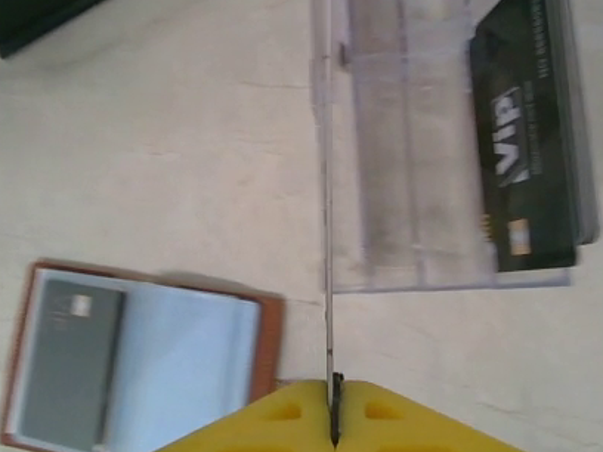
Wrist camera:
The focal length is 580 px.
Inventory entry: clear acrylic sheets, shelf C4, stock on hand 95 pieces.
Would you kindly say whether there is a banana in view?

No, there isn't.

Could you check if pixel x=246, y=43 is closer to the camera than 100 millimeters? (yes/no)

no

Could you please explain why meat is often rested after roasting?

Resting lets the juices settle back through the meat, so that less is lost when it is carved.

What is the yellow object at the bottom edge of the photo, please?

It appears to be part of the gripper that the camera is mounted on.

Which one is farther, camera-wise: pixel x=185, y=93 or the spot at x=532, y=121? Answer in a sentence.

Out of pixel x=185, y=93 and the spot at x=532, y=121, the one further from the camera is pixel x=185, y=93.

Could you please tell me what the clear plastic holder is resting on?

The clear plastic holder is resting on a pale, off-white surface.

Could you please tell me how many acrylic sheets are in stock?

There are 95 pieces of clear acrylic sheet in stock.

